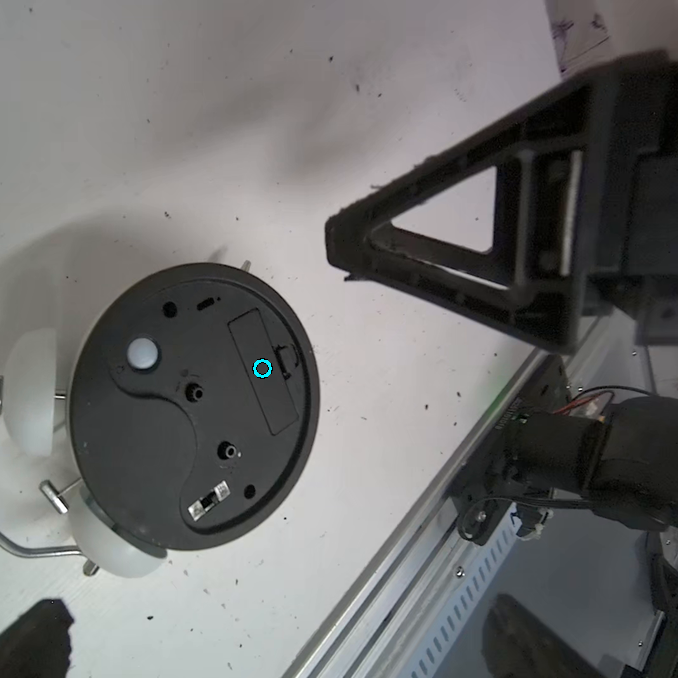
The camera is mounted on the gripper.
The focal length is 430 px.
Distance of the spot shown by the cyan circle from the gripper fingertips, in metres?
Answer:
0.113
